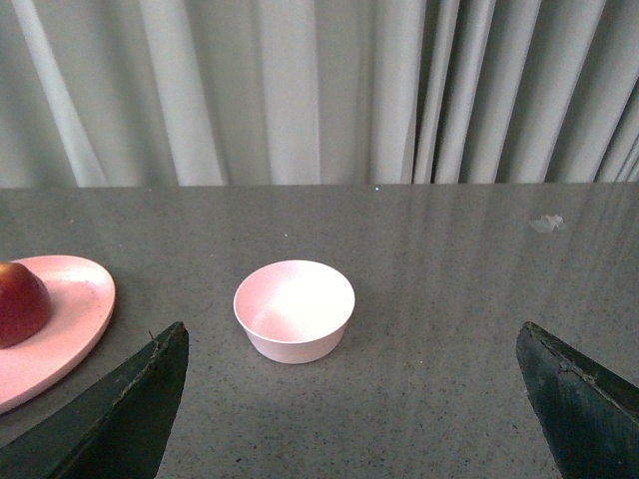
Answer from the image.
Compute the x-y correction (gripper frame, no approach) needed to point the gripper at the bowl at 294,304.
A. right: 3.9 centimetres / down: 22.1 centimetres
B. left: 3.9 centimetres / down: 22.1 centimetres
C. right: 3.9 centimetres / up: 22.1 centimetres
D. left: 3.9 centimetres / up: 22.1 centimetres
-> B. left: 3.9 centimetres / down: 22.1 centimetres
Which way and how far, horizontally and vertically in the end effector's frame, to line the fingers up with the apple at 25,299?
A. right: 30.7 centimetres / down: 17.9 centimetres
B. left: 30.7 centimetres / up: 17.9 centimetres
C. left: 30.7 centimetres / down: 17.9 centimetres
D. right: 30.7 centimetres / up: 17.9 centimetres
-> C. left: 30.7 centimetres / down: 17.9 centimetres
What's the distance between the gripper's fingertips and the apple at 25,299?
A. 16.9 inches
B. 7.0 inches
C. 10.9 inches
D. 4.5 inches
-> A. 16.9 inches
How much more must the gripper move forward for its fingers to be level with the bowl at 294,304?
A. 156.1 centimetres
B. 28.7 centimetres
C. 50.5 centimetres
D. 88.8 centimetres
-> B. 28.7 centimetres
